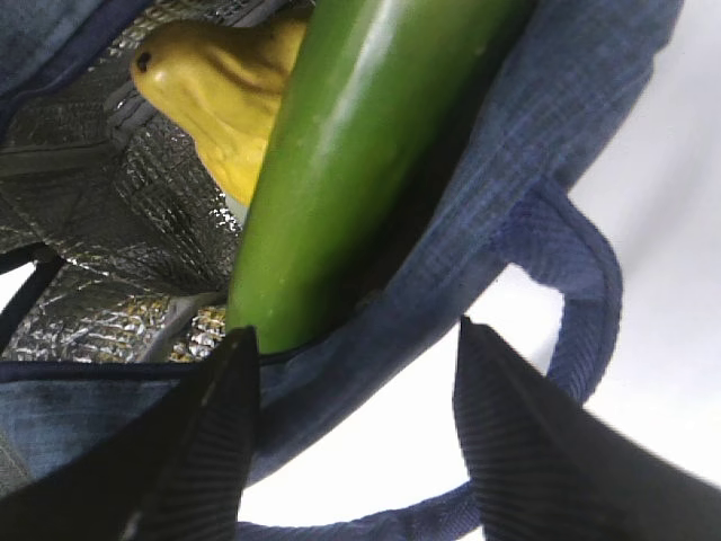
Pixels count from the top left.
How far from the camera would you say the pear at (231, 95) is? approx. 15.4 cm
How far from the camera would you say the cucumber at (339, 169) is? approx. 13.2 cm
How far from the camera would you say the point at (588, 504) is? approx. 6.2 cm
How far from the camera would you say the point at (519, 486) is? approx. 8.3 cm
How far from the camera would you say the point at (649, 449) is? approx. 24.7 cm
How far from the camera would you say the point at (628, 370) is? approx. 24.9 cm
